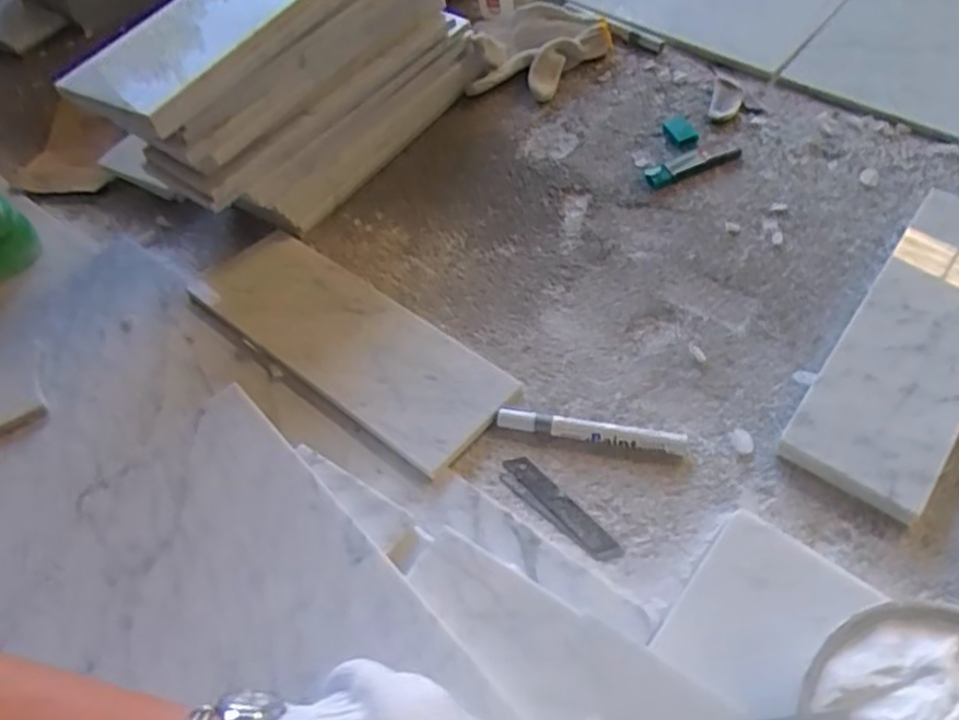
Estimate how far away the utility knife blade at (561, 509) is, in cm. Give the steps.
Edges: (504, 460), (612, 560)
Real size ~ 10.5 cm
Apparent size = sqrt((612 - 504)**2 + (560 - 460)**2) = 147 px
Focal length ~ 720 px
Depth = focal length * real size / apparent size = 720 * 10.5 / 147 = 51.4 cm
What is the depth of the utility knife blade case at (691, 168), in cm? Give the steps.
Edges: (646, 182), (737, 147)
Real size ~ 9.6 cm
Apparent size = sqrt((737 - 646)**2 + (182 - 147)**2) = 97 px
Depth = focal length * real size / apparent size = 720 * 9.6 / 97 = 71.3 cm
